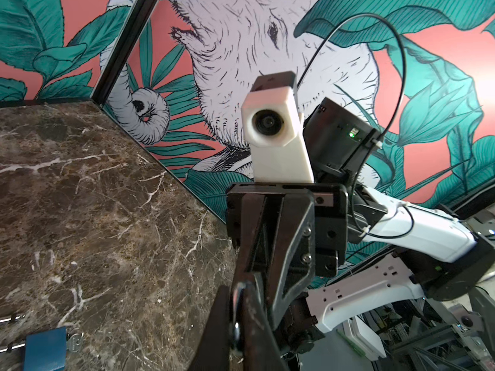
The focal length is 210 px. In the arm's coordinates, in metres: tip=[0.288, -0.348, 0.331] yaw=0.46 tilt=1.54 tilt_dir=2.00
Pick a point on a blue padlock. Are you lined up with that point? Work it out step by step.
Blue padlock: at (47, 346)
Spot straight below the gripper: (232, 297)
Gap right in the image ≈ -0.045 m
Gap up in the image ≈ 0.077 m, after correcting for the viewing angle (in raw pixels, the point is below the landing spot)
Image right, in the arm's axes = (cos(yaw), sin(yaw)) = (cos(0.46), sin(0.46)) = (0.896, 0.444)
Image up, in the arm's axes = (-sin(yaw), cos(yaw)) = (-0.444, 0.896)
Move = gap right · image right + gap up · image up = -0.045 · (0.896, 0.444) + 0.077 · (-0.444, 0.896) = (-0.075, 0.049) m
Goal = tip + move = (0.288, -0.348) + (-0.075, 0.049) = (0.213, -0.299) m
Length of the move = √((-0.075)² + 0.049²) = 0.090 m
Lined up (within 0.02 m)? 0.090 ≥ 0.02, so no
